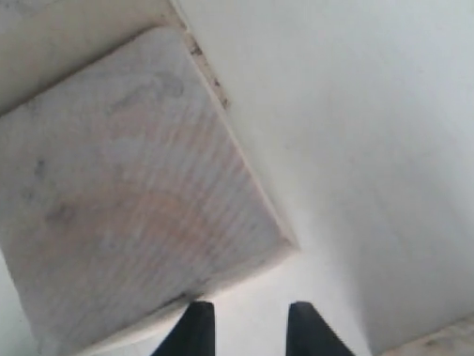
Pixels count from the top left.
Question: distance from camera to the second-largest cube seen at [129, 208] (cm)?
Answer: 10.3 cm.

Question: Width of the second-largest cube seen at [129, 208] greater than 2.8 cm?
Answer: Yes.

